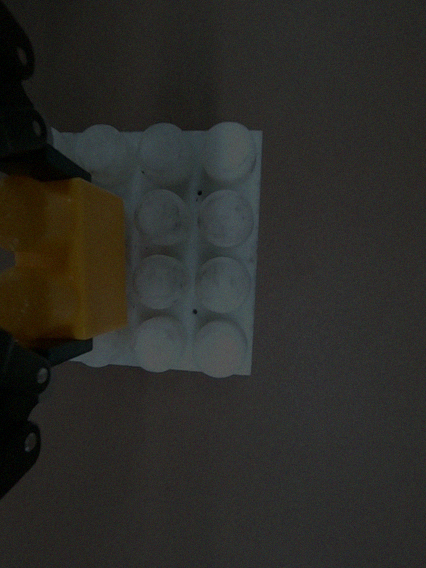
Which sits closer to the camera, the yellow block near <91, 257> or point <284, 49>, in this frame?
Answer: the yellow block near <91, 257>
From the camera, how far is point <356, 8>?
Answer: 178 millimeters
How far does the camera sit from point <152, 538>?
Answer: 201 millimeters
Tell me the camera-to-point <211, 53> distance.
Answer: 188 millimeters
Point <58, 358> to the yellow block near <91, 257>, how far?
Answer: 41 millimeters
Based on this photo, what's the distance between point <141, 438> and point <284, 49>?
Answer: 228 millimeters
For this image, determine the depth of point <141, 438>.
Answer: 200 millimeters
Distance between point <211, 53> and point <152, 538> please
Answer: 276 millimeters
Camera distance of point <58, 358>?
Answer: 124 millimeters
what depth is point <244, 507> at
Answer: 194 millimeters
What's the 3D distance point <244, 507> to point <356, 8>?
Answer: 272 millimeters
